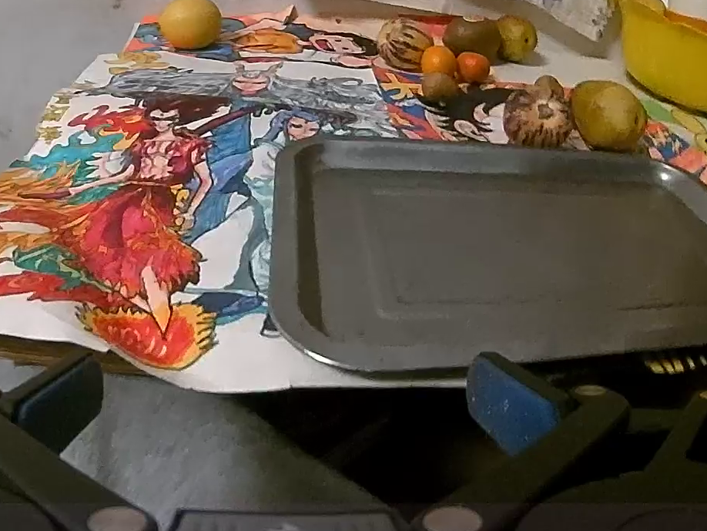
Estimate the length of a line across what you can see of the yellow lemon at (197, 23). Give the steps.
Physical span ≈ 6.4 cm
Edge pixels: (157, 23), (222, 23)
Span in the image = 222 - 157 = 65 px
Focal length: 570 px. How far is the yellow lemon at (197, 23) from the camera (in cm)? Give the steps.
Distance from the camera = focal length × physical span / span in the image = 570 × 6.4 / 65 = 56.1 cm
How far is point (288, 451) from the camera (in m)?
0.195
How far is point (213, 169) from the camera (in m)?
0.346
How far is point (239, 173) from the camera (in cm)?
34.6
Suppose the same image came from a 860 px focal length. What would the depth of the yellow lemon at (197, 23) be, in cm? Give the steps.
Distance from the camera = focal length × physical span / span in the image = 860 × 6.4 / 65 = 84.7 cm
